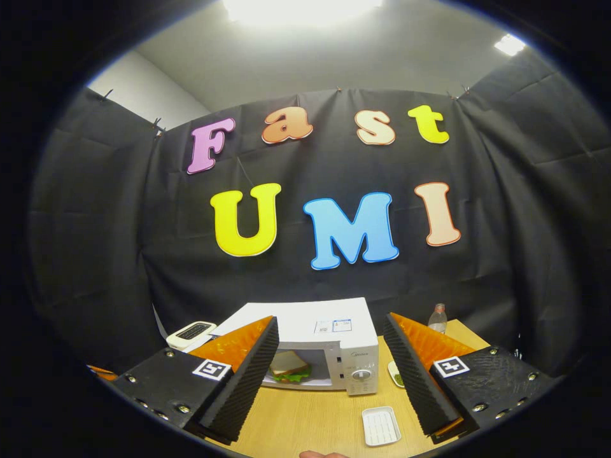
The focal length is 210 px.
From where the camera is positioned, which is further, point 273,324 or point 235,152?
point 235,152

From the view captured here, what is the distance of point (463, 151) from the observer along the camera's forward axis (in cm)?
69.1

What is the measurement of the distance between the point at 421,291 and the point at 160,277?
1167 mm

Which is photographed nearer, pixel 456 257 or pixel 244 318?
pixel 244 318

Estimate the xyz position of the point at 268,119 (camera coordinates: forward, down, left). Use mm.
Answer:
(807, -572, 188)

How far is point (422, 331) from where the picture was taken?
0.102m

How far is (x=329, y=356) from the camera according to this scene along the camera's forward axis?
369 millimetres

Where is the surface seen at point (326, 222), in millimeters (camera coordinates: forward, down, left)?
(756, -26, -79)

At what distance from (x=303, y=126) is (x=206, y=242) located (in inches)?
27.48

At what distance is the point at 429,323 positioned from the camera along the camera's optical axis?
470 mm

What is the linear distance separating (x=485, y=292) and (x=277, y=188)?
3.440 feet

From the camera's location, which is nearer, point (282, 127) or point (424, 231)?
point (424, 231)

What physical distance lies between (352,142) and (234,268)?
76.3 centimetres

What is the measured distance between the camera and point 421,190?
0.715 m

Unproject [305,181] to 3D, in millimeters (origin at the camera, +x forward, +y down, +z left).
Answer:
(775, -210, 1)

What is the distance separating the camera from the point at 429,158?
72.9 cm

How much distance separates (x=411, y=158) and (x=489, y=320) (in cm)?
94.0

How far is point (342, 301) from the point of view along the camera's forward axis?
0.584 meters

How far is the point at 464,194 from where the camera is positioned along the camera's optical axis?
2.231ft

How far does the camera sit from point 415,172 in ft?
2.406

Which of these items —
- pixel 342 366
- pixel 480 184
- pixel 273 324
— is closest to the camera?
pixel 273 324

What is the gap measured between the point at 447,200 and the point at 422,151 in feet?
0.890

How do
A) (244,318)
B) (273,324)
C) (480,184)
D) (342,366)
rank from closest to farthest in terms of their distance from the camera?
(273,324) → (342,366) → (244,318) → (480,184)
